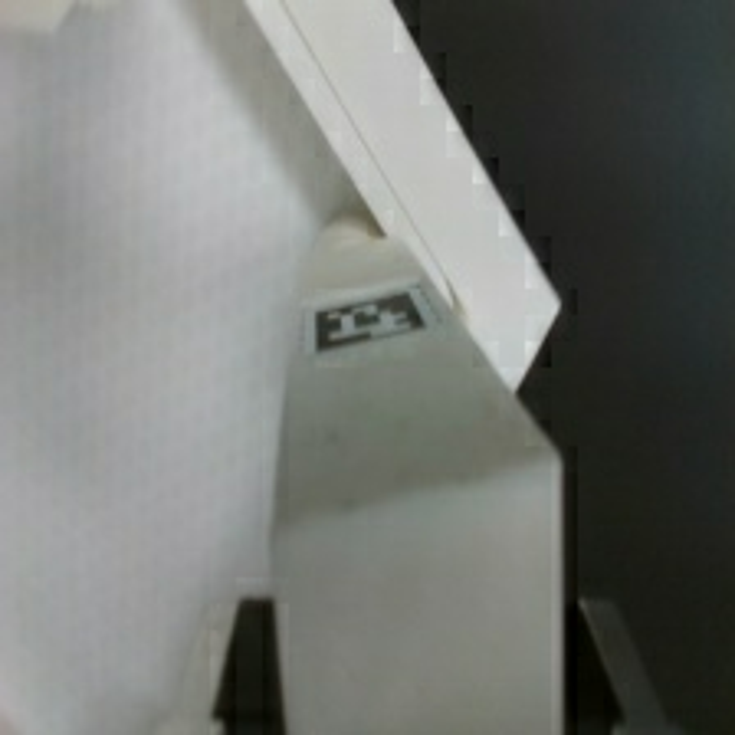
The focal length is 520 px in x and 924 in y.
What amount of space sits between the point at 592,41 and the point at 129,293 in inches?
6.46

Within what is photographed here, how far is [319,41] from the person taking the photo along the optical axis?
142mm

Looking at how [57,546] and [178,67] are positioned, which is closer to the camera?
[178,67]

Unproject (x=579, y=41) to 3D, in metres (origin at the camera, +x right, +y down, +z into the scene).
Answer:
(0.070, -0.061, 0.177)

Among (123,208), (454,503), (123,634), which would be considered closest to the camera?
(454,503)

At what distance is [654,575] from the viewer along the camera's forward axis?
0.215m

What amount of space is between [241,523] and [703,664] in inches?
7.84

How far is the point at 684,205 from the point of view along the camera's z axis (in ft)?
0.625

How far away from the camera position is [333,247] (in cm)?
16.7

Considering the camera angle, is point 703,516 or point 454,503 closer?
point 454,503

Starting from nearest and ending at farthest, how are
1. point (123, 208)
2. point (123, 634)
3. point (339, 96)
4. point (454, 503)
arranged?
point (454, 503) < point (339, 96) < point (123, 208) < point (123, 634)

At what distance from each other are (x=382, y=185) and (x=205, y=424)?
0.082 meters

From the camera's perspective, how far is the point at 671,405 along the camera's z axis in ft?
0.666

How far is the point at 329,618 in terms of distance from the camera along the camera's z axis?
0.062 meters

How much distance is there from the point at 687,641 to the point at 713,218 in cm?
10.2

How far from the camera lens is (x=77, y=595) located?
0.624ft

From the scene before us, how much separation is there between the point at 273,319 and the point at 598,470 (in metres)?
0.130

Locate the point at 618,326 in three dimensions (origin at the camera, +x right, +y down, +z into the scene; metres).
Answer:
(0.092, -0.007, 0.196)

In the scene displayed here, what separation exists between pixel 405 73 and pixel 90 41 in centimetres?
9.9

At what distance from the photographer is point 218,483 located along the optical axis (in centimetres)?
18.8

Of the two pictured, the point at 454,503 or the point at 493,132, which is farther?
the point at 493,132

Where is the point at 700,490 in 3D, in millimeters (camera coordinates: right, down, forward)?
(133, 29, 210)

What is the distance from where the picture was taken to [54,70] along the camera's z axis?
162 millimetres
